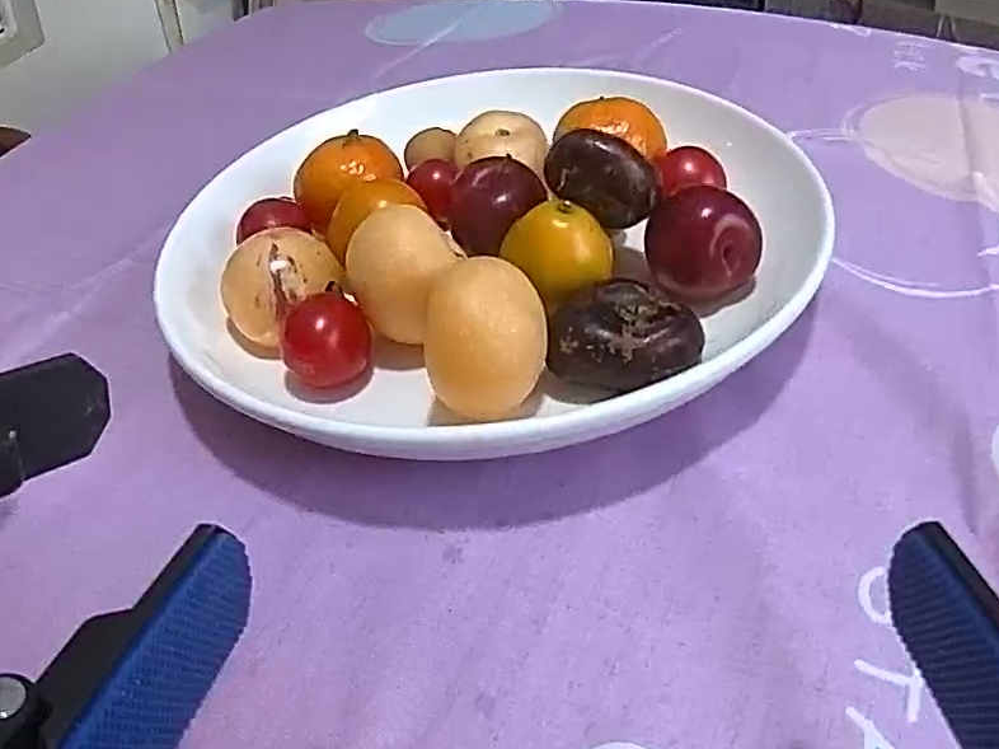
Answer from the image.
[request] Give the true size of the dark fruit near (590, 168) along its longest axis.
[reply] 40 millimetres
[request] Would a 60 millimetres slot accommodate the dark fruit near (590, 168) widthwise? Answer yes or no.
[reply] Yes
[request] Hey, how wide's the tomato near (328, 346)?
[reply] 30 millimetres
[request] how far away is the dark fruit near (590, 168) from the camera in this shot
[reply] 258 millimetres
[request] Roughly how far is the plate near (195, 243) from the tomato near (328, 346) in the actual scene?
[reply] 104 millimetres
